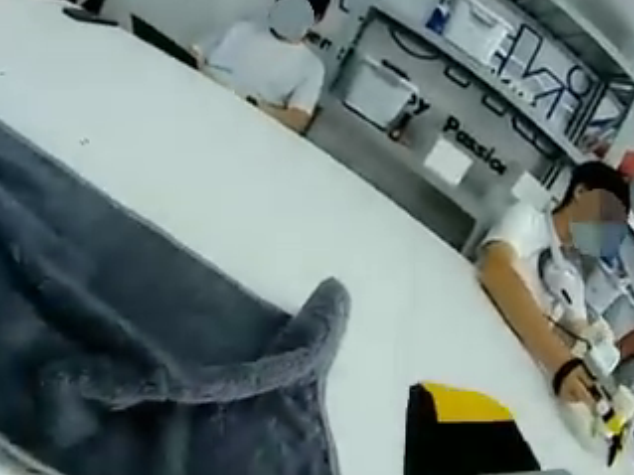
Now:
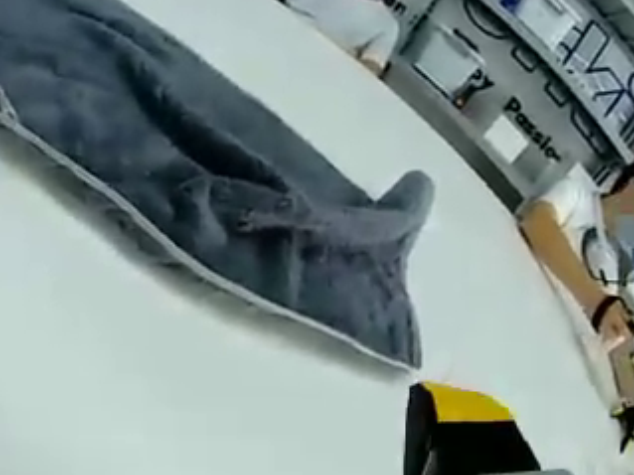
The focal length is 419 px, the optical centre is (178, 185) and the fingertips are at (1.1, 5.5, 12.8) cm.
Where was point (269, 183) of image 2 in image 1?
[136, 359]
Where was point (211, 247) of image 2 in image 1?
[77, 439]
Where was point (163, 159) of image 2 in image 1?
[24, 338]
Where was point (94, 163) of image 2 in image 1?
out of view
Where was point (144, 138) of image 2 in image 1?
[2, 313]
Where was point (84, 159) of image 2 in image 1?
out of view
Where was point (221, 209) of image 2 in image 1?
[85, 396]
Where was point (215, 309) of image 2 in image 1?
out of view
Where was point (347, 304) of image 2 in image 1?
[246, 464]
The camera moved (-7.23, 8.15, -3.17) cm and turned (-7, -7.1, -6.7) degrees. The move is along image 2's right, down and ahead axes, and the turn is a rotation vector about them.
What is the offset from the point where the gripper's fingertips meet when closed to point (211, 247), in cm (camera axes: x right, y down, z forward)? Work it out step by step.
Match in image 1: (77, 439)
Lens distortion: too large to triangulate
Depth by eye ≈ 27.5 cm
Right of the camera = (x - centre x) · depth / focal length = (211 - 178) · 27.5 / 419 = 2.2 cm
Down from the camera = (y - centre y) · depth / focal length = (247 - 185) · 27.5 / 419 = 4.1 cm
From the fingertips = (right, down, depth) - fingertips = (2.2, 4.1, 27.5) - (1.1, 5.5, 12.8) = (1.1, -1.4, 14.7) cm
If I closed now, would that point be between the fingertips? no
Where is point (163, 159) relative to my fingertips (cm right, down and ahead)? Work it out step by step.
Match in image 1: (24, 338)
Lens distortion: too large to triangulate
Depth by eye ≈ 31.8 cm
Right of the camera = (x - centre x) · depth / focal length = (163 - 178) · 31.8 / 419 = -1.1 cm
Down from the camera = (y - centre y) · depth / focal length = (159 - 185) · 31.8 / 419 = -2.0 cm
From the fingertips = (right, down, depth) - fingertips = (-1.1, -2.0, 31.8) - (1.1, 5.5, 12.8) = (-2.2, -7.5, 19.0) cm
If I closed now, would that point be between the fingertips? no
